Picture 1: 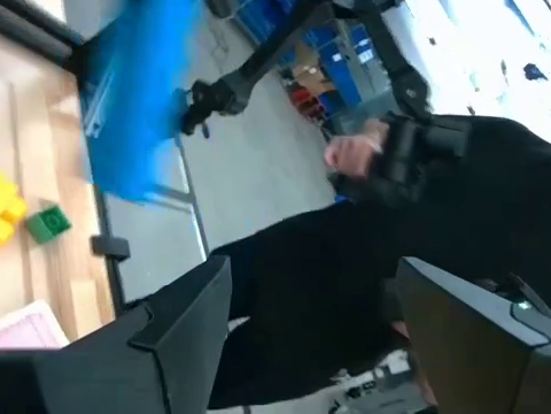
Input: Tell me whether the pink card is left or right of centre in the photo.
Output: left
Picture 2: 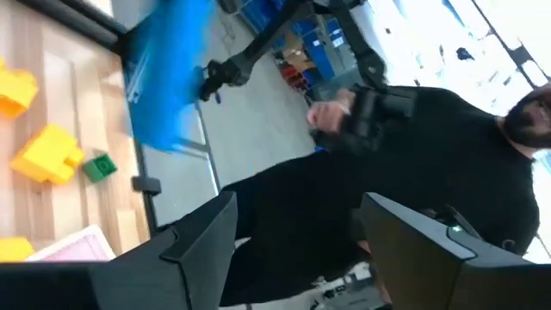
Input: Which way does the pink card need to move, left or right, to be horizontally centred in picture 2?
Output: right
